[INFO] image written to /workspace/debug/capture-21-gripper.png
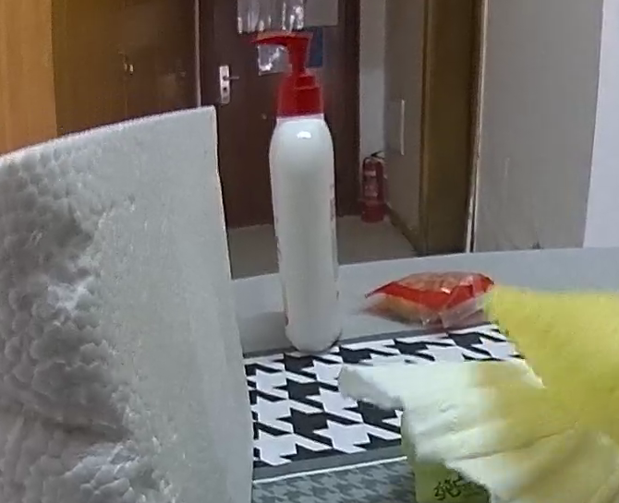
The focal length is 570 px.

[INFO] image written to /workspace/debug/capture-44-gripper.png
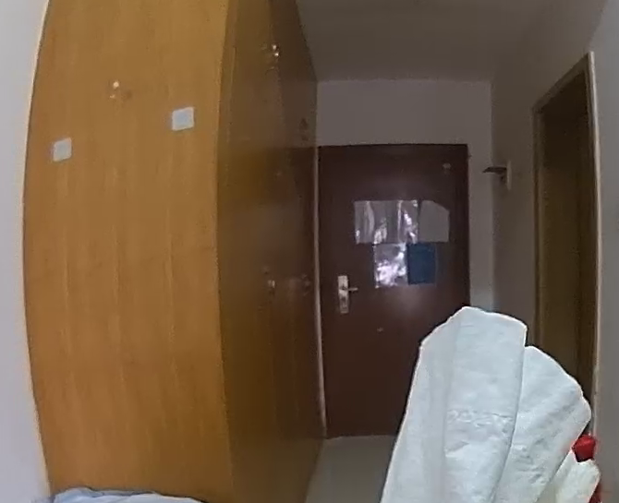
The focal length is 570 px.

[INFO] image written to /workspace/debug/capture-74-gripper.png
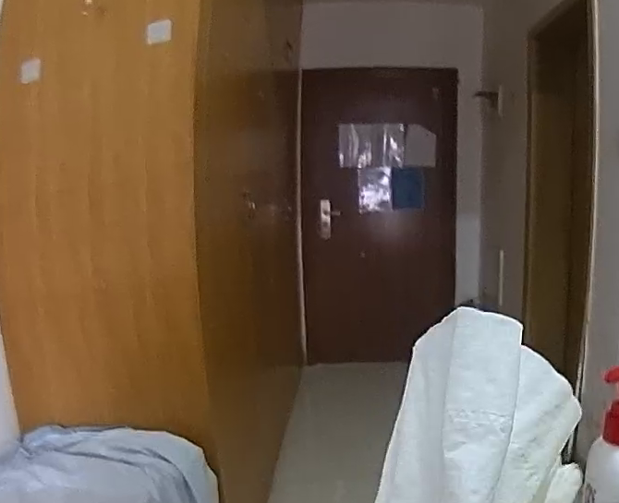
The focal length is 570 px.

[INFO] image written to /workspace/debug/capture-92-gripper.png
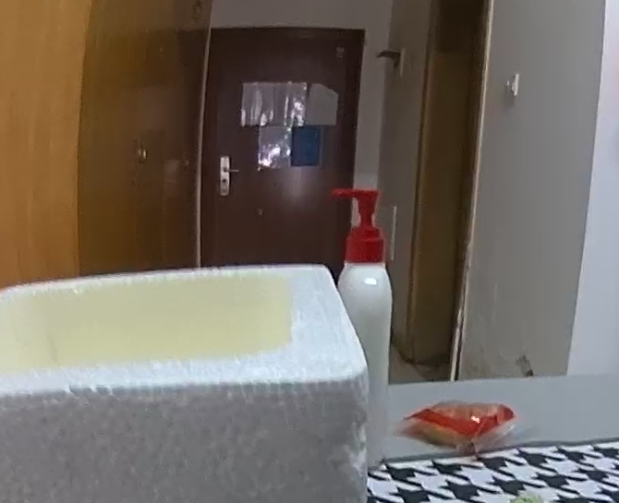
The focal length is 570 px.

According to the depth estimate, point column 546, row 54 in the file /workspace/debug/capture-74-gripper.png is 256.7 cm from the camera.
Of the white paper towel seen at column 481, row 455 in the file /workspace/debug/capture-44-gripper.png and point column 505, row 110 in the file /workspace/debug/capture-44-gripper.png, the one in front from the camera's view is the white paper towel seen at column 481, row 455 in the file /workspace/debug/capture-44-gripper.png.
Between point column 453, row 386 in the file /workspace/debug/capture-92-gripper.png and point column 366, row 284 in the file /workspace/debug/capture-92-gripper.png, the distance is 23.3 cm.
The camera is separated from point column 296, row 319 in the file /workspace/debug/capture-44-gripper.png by 293.2 cm.
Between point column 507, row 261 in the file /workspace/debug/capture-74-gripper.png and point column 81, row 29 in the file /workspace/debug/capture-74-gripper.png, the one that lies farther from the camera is point column 507, row 261 in the file /workspace/debug/capture-74-gripper.png.
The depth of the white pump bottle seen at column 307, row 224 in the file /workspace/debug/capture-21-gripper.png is 33.9 cm.
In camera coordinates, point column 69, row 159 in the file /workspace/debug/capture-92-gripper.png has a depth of 133.8 cm.
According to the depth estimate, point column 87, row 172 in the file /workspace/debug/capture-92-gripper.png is 143.2 cm from the camera.
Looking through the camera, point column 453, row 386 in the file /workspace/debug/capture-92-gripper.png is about 55.8 cm away.
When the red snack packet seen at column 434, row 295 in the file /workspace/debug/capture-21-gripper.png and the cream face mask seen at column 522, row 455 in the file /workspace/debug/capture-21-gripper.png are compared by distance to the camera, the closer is the cream face mask.
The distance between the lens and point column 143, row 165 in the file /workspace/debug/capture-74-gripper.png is 134.8 cm.
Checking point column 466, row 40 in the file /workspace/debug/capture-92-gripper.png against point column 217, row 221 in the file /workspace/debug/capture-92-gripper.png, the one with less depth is point column 466, row 40 in the file /workspace/debug/capture-92-gripper.png.
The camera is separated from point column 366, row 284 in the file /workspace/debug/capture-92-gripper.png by 38.7 cm.
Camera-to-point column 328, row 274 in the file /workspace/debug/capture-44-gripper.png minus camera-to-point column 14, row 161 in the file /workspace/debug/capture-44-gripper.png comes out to 251.6 cm.
